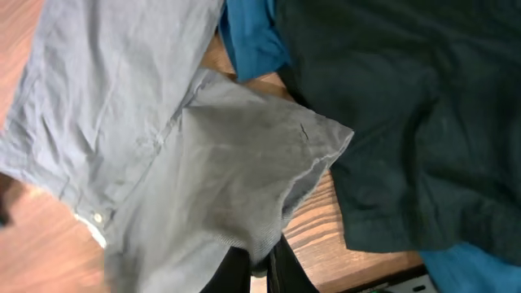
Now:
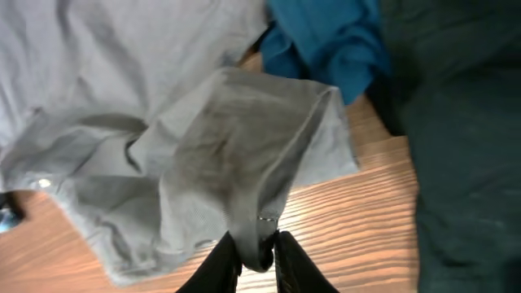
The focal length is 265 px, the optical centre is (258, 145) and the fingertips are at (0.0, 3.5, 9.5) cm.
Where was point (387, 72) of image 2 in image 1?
[289, 63]
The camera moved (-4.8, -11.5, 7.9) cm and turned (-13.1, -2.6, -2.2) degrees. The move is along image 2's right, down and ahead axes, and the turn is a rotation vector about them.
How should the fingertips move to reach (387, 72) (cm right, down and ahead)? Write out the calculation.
Same point in image 1: (289, 63)
Lens distortion: small
With the camera's turn undone = (289, 63) rotated by (13.1, 2.6, 2.2) degrees = (310, -9)
Parallax in y = -9 - 72 = -81 px
Pixels from centre = -9 - 145 = -154 px
Depth = (focal length * move down - pixels from centre * move ahead) / parallax = (265 * (-11.5) - (-154) * 7.9) / (-81) = (-3047.5 - (-1216.6)) / (-81) = -1830.9 / (-81) = 22.6 cm
Right of the camera = (x - centre x) * depth / focal length = (387 - 258) * 22.6 / 265 = 11.0 cm
Down from the camera = (y - centre y) * depth / focal length = (72 - 145) * 22.6 / 265 = -6.2 cm
Offset = (right, down, depth) - fingertips = (11.0, -6.2, 22.6) - (0.0, 3.5, 9.5) = (11.0, -9.7, 13.1) cm
Between the fingers? no
